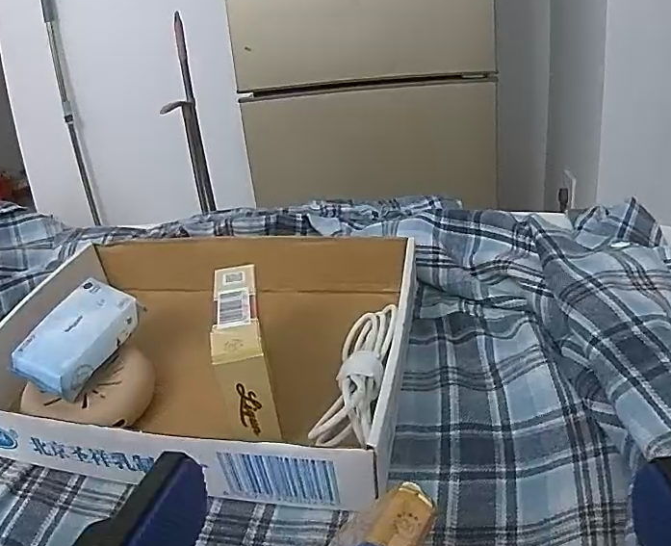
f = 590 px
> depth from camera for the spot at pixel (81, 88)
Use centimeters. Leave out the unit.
166.4
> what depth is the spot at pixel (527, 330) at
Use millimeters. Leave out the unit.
313
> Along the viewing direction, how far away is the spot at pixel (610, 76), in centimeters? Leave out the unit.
113.7
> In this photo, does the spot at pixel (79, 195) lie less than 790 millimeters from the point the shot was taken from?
no
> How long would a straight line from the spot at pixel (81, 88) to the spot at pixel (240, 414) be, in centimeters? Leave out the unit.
172.0
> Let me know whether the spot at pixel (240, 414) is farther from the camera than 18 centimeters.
yes
